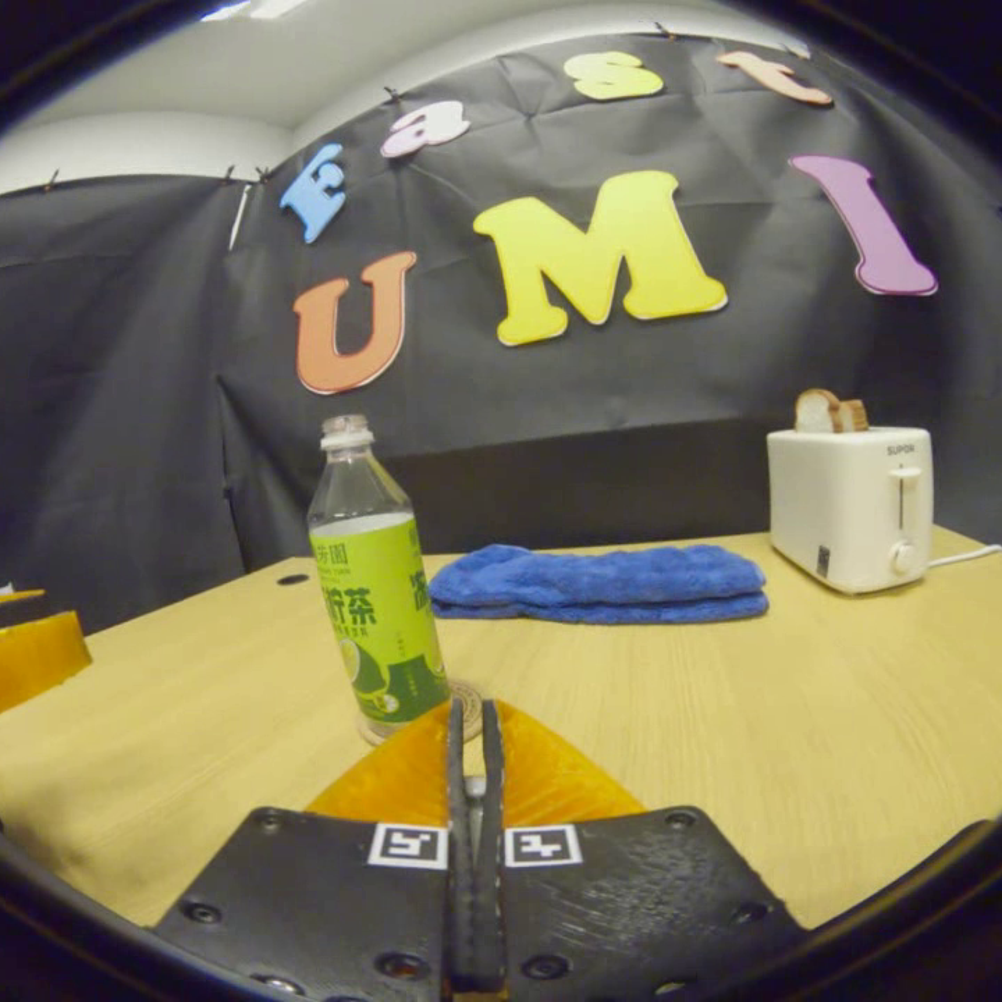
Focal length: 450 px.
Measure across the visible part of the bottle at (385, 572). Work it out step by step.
Real span ≈ 5.3 cm
Opposite edges: (322, 587), (420, 565)
Span in the image = √((420 − 322)² + (587 − 565)²) = 100 px
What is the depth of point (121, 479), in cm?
82.2
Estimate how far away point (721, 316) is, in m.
0.482
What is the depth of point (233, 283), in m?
0.928
